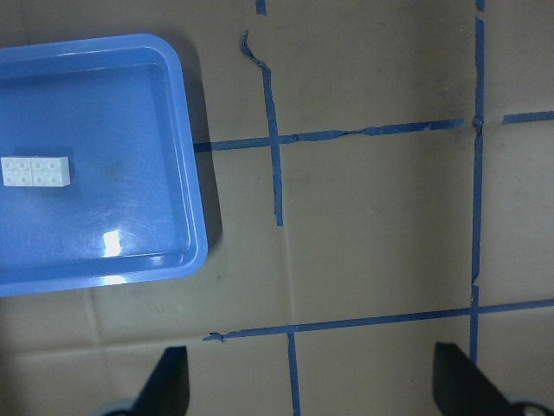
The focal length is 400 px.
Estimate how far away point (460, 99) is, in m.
0.458
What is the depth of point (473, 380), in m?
0.117
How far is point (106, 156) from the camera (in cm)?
46.1
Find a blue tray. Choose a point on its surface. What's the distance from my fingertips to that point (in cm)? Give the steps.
Where the fingertips would meet: pixel (308, 353), depth ~ 16.0 cm
Blue tray: pixel (100, 103), depth ~ 44.8 cm
Forward = object depth - fingertip depth = 44.8 - 16.0 = 28.8 cm
Right of the fingertips ~ -21.0 cm
Down from the fingertips ~ -17.4 cm
Distance = sqrt(forward**2 + right**2 + down**2) = sqrt(28.8**2 + (-21.0)**2 + (-17.4)**2) = 39.7 cm
